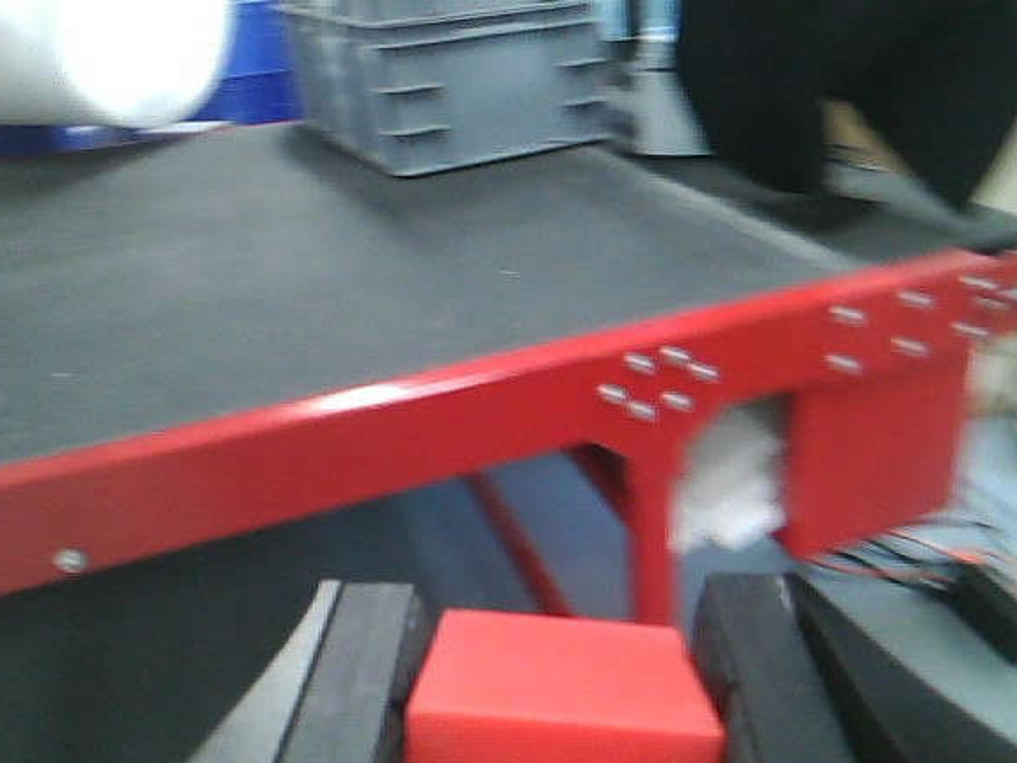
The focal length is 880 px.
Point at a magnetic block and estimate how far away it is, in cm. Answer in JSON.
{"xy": [564, 730], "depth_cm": 9.4}
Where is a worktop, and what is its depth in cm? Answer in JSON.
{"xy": [248, 267], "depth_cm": 107.7}
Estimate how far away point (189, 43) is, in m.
1.620
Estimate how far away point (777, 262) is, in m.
0.979
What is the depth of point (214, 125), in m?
1.905
